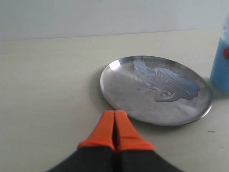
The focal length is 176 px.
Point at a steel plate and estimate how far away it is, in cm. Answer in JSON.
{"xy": [121, 93], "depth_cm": 39.3}
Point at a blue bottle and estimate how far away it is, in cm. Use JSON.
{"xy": [221, 60], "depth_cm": 38.4}
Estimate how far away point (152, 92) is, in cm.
39.8
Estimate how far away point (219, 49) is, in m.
0.39
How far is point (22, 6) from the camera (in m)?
0.55
